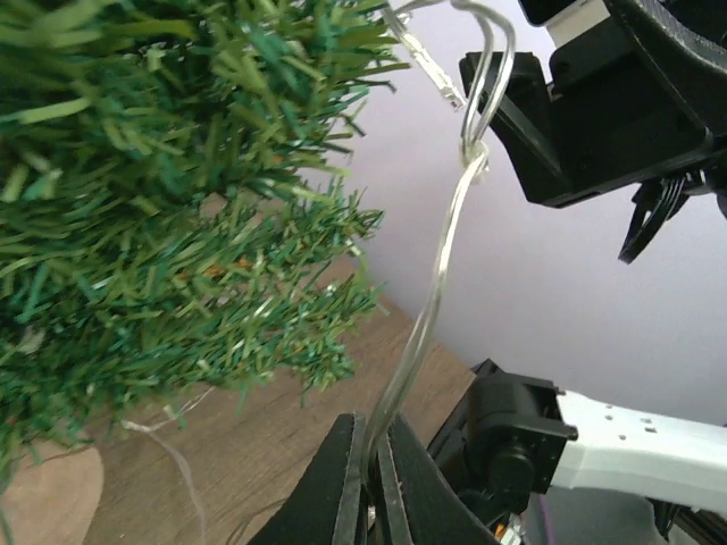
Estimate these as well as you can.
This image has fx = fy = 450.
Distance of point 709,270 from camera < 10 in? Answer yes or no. no
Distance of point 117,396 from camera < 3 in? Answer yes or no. no
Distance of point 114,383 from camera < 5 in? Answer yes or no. no
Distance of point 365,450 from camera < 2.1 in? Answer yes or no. no
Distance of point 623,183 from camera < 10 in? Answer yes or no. yes
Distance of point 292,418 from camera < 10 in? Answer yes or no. no
